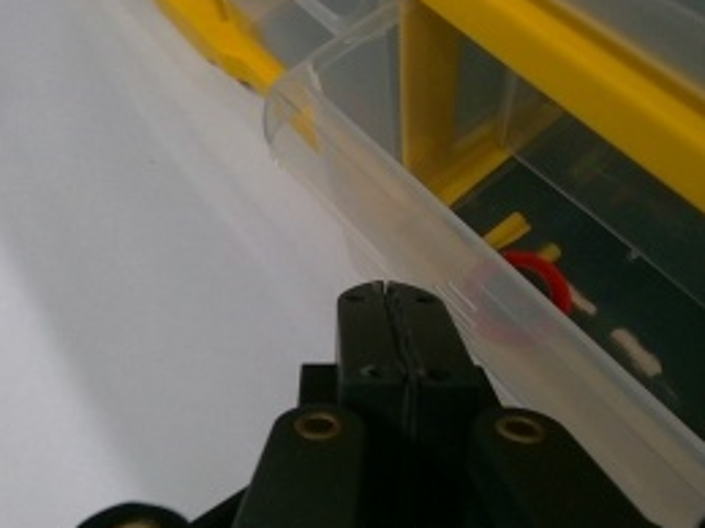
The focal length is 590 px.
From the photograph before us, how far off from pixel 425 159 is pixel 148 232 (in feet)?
0.384

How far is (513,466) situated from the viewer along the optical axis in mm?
64

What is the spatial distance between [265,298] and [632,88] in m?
0.147

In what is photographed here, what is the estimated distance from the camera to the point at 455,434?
0.078m

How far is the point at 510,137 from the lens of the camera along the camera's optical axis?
0.197 m

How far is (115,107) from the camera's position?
26.6 cm

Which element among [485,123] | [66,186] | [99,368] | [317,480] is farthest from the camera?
[66,186]

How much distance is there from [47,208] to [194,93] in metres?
0.081

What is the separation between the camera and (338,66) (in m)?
0.138

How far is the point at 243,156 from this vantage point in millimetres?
244

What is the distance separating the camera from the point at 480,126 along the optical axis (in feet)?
0.607

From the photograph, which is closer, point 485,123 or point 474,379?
point 474,379

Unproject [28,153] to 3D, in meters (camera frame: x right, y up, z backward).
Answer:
(-0.146, 0.050, -0.260)

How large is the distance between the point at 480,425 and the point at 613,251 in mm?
134

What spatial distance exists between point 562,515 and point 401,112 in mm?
123

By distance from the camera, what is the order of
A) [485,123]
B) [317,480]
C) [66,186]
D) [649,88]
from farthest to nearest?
[66,186], [485,123], [649,88], [317,480]

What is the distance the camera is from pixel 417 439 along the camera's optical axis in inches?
3.08

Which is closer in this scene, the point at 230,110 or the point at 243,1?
the point at 243,1

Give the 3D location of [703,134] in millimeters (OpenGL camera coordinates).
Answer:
(50, 18, -87)

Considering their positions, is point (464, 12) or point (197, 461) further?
point (197, 461)

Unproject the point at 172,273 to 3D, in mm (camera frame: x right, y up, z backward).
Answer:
(-69, -4, -222)

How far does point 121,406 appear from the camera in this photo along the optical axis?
200 mm

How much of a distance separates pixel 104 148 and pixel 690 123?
23.2 cm
